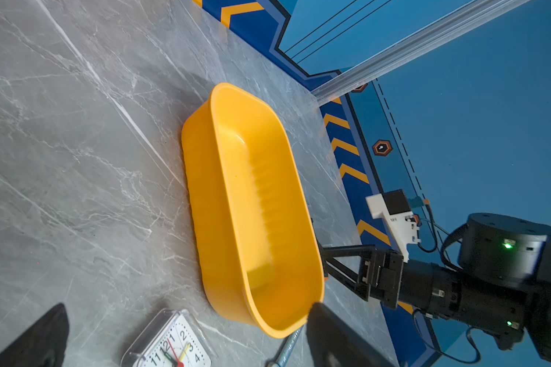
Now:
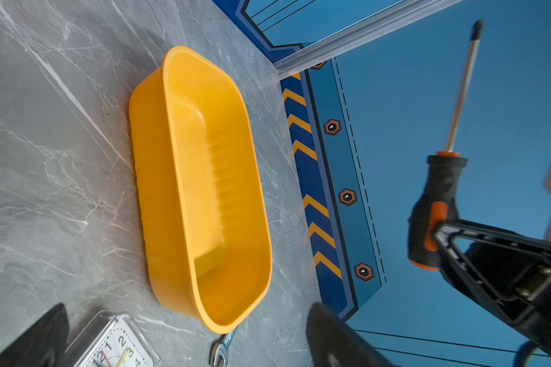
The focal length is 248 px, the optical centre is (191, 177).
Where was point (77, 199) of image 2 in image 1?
[143, 210]
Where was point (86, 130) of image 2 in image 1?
[149, 155]
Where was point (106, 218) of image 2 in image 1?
[165, 228]
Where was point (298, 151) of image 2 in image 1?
[346, 175]
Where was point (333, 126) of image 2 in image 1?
[383, 147]
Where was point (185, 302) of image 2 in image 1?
[240, 306]
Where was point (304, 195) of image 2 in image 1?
[358, 221]
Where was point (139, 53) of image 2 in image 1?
[187, 92]
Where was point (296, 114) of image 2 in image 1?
[340, 138]
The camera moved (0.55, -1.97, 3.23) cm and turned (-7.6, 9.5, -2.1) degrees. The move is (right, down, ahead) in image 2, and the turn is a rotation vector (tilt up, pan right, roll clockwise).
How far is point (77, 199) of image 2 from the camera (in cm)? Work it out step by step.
Same point in image 1: (143, 210)
Lens distortion: small
With the camera's turn undone = (143, 210) rotated by (7.6, -9.5, 2.1) degrees = (98, 175)
Disparity in y = 175 - 199 = -24 px
Pixels from centre = 175 - 177 = -2 px
Depth = (focal length × move down - pixels from centre × move ahead) / disparity = (248 × (-1.97) - (-2) × 3.23) / (-24) = (-488.56 - (-6.46)) / (-24) = -482.1 / (-24) = 20.1 cm
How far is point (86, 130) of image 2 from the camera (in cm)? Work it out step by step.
Same point in image 1: (149, 155)
Lens distortion: small
With the camera's turn undone = (149, 155) rotated by (7.6, -9.5, 2.1) degrees = (105, 117)
Disparity in x = 105 - 86 = 19 px
Pixels from centre = 105 - 191 = -86 px
Depth = (focal length × move right - pixels from centre × move ahead) / disparity = (248 × 0.55 - (-86) × 3.23) / 19 = (136.4 - (-277.78)) / 19 = 414.18 / 19 = 21.8 cm
